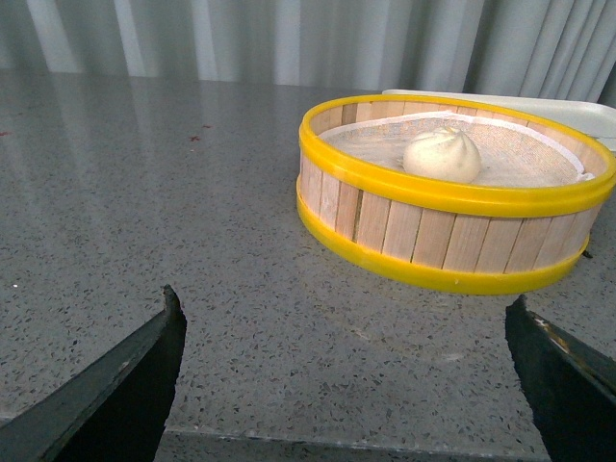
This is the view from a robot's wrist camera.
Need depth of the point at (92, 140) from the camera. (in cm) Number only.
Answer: 42.6
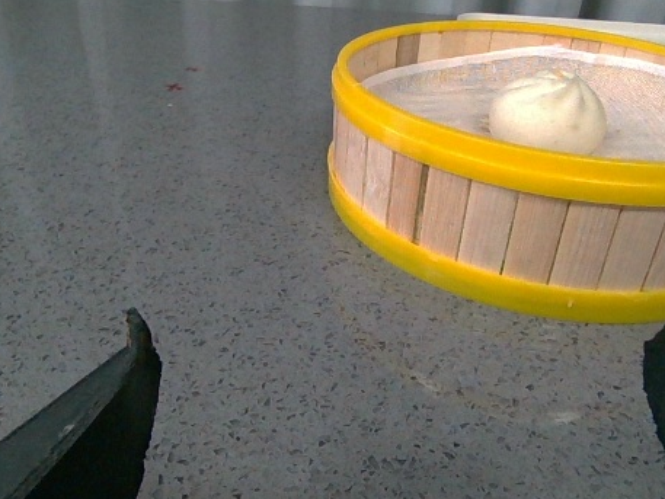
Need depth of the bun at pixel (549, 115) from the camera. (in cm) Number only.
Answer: 27.1
